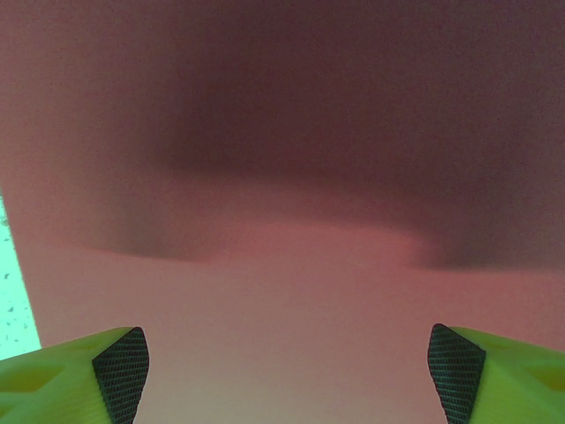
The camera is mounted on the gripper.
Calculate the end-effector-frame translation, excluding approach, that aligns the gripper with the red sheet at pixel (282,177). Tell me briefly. Just 0.002m left and 0.037m up.
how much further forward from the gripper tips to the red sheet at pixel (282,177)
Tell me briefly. About 0.030m.
